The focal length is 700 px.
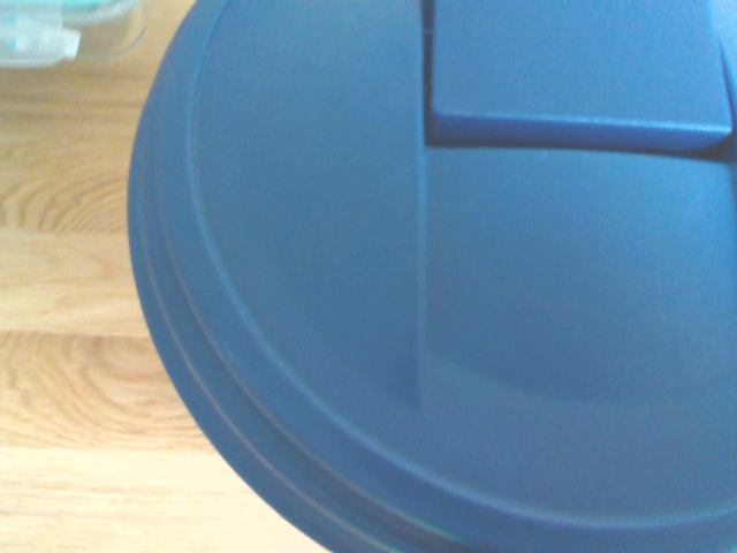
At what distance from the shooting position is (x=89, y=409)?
316 millimetres

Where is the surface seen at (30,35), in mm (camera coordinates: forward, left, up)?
(320, 153, 111)

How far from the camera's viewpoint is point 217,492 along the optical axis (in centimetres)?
31.3

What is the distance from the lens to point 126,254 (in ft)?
1.124

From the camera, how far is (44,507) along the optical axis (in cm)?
30.0

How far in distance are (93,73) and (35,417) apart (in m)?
0.182

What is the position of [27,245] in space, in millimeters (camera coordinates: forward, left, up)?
(336, 163, 15)

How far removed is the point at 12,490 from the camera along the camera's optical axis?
301mm

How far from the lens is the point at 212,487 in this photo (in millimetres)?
313

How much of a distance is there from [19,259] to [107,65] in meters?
0.117

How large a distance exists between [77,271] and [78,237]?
1.7 cm

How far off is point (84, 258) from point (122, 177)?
0.153ft

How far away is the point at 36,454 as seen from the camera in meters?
0.306

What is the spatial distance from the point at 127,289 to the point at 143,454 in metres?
0.078

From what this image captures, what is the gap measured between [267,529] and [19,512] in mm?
105

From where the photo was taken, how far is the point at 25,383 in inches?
12.42

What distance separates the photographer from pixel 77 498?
0.304m

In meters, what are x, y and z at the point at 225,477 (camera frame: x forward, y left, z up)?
(0.315, 0.064, -0.089)
